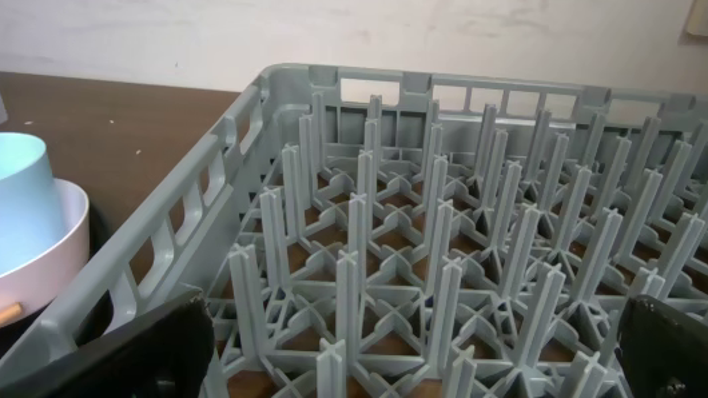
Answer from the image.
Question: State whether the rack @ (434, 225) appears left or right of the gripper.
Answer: right

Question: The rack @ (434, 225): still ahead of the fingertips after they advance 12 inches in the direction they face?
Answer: Nope.

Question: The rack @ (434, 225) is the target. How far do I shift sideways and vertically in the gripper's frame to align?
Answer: 0.4 inches right and 3.2 inches down.

